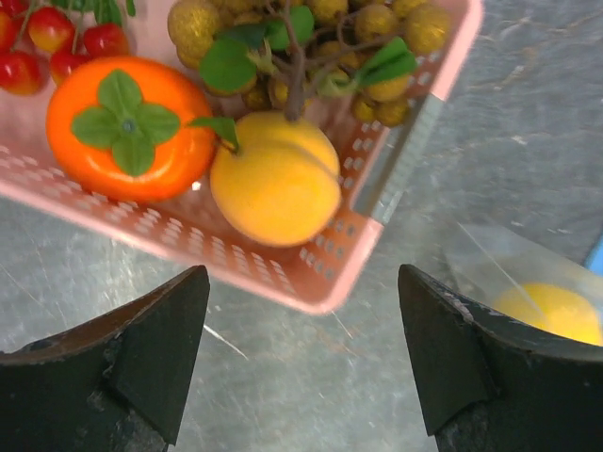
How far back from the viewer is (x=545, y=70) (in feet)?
1.07

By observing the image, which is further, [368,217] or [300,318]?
[300,318]

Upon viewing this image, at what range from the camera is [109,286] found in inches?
10.10

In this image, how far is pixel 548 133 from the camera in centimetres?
33.9

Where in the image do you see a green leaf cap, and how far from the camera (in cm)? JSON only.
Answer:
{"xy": [127, 127], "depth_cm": 19.0}

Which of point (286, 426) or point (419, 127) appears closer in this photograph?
point (419, 127)

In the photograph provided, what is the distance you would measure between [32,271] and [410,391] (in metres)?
0.32

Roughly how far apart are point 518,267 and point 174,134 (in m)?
0.33

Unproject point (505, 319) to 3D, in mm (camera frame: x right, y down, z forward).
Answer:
(49, 23, 90)

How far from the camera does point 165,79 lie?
19.3cm

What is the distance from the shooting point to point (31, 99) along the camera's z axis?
22.3 centimetres

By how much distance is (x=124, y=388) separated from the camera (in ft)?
0.26

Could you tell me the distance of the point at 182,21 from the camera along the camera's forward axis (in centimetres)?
17.0

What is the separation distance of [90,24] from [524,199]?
0.37 meters

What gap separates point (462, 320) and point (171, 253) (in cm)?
14.3

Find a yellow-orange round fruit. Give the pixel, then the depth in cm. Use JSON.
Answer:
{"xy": [275, 179], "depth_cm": 19.6}

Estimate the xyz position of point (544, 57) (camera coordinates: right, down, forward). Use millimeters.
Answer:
(212, -150, 325)

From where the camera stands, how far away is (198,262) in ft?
0.62

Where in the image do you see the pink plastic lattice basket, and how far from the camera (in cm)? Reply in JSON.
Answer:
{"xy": [141, 221], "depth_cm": 20.5}

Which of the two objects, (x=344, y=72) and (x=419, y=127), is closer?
(x=344, y=72)
